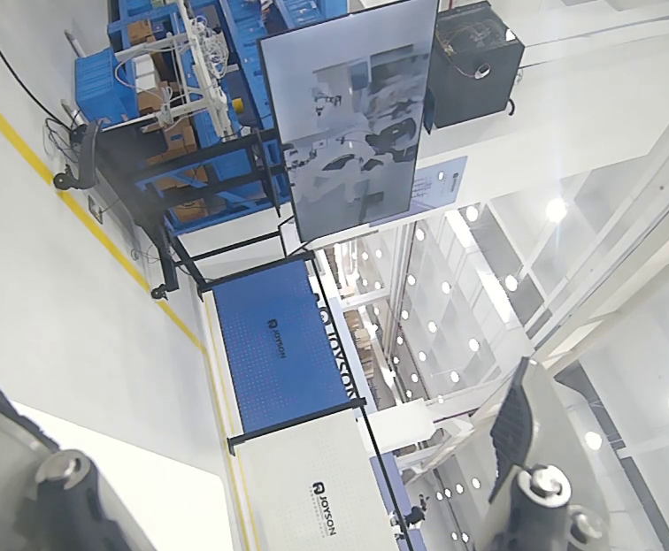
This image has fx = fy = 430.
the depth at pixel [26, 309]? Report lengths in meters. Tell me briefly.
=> Along the camera's viewing axis, pixel [26, 309] is 1.383 meters out.
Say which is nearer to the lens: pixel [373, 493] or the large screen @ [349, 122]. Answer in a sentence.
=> Measured from the camera, the closer of pixel [373, 493] and the large screen @ [349, 122] is the large screen @ [349, 122].
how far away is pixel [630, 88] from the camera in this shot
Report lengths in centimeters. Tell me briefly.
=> Pixel [630, 88] sits 365.4 centimeters from the camera.
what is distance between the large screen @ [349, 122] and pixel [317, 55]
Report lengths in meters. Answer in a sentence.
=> The estimated distance from pixel [317, 55] to the large screen @ [349, 122] is 0.443 meters.
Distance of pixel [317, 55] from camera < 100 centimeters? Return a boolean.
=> False
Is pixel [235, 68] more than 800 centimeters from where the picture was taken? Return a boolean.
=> False
